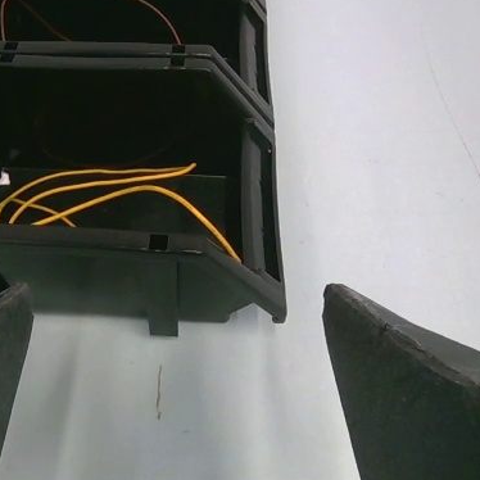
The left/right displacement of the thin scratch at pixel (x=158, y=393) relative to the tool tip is 0.8 cm to the left.
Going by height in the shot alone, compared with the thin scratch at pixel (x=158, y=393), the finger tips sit higher.
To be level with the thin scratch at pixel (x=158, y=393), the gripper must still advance 1.3 cm.
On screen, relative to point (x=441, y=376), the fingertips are higher.
